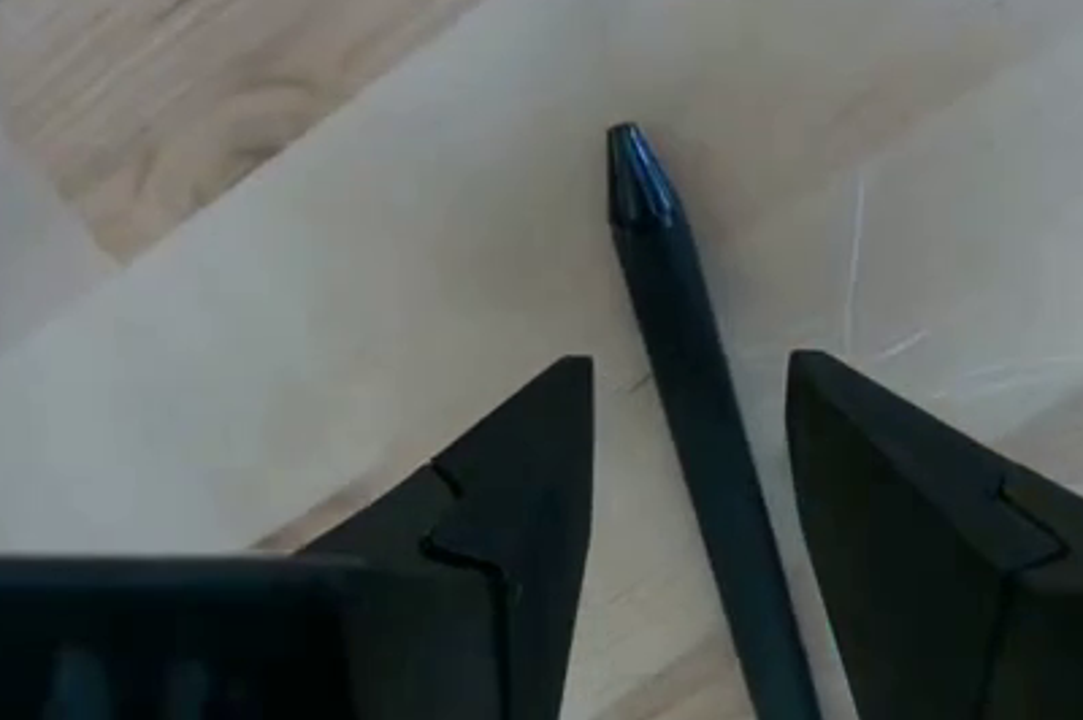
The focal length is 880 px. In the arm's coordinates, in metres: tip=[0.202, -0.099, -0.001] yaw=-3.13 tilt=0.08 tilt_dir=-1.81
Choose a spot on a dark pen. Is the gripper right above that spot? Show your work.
Dark pen: at (691, 426)
Going straight down, the gripper lands at: (691, 373)
Gap right in the image ≈ 0.000 m
Gap up in the image ≈ -0.007 m
Image right, in the arm's axes = (cos(yaw), sin(yaw)) = (cos(-3.13), sin(-3.13)) = (-1.000, -0.012)
Image up, in the arm's axes = (-sin(yaw), cos(yaw)) = (0.012, -1.000)
Move = gap right × image right + gap up × image up = 0.000 × (-1.000, -0.012) + (-0.007) × (0.012, -1.000) = (0.000, 0.007) m
Goal = tip + move = (0.202, -0.099) + (0.000, 0.007) = (0.202, -0.092) m
Distance to move = √(0.000² + 0.007²) = 0.007 m
Lined up (within 0.02 m)? 0.007 < 0.02, so yes
